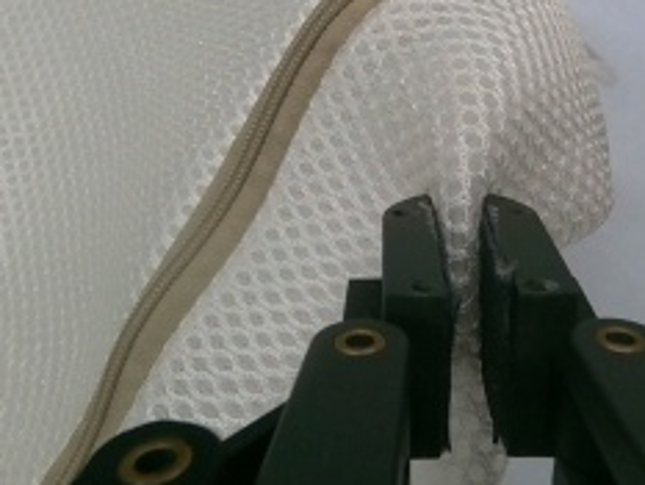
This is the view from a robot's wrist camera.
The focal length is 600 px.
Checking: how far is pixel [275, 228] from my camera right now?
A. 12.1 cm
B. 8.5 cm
A. 12.1 cm
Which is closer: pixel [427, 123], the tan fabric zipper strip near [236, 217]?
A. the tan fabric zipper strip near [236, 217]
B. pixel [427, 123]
B. pixel [427, 123]
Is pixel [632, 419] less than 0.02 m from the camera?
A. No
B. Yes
A. No
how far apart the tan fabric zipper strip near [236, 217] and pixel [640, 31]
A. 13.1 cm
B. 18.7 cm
B. 18.7 cm
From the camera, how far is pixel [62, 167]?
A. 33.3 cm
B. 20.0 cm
B. 20.0 cm
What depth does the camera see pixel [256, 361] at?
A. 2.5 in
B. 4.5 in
B. 4.5 in
